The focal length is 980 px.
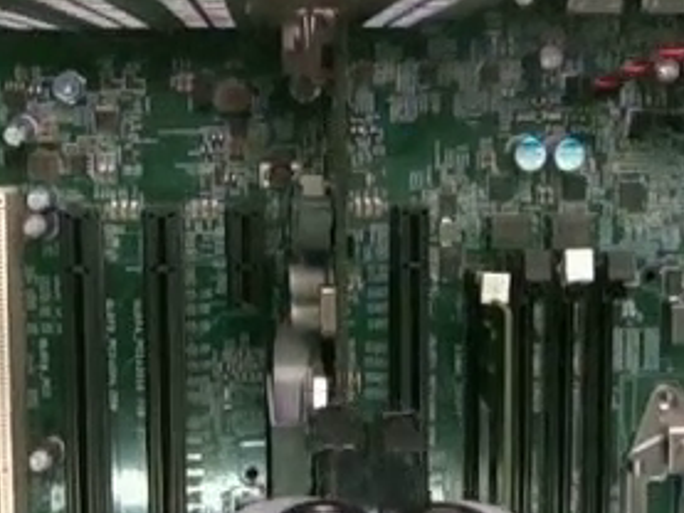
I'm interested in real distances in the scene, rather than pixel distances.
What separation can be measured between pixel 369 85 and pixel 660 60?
2.81 inches

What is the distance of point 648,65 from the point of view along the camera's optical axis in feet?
0.788

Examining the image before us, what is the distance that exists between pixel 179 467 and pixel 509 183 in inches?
4.36

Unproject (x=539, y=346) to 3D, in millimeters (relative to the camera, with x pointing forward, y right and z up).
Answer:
(254, 50, -22)

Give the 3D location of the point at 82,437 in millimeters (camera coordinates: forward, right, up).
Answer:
(249, -66, -45)

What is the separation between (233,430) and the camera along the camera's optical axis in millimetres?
252

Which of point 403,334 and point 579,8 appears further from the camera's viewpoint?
point 403,334

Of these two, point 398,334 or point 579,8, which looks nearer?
point 579,8

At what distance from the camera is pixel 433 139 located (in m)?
0.245

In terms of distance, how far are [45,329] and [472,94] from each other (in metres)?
0.122

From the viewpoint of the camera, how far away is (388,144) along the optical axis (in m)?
0.245

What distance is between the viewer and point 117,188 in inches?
9.50

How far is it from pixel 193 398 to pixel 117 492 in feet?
0.101

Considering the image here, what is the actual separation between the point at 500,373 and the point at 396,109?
7.2cm

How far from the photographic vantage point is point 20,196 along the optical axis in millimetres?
236

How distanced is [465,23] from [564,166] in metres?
0.043

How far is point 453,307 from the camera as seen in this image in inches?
9.89

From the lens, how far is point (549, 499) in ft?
0.853

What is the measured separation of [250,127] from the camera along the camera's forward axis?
0.793 feet

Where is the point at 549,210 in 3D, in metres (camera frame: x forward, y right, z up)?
(0.250, 0.053, 0.012)
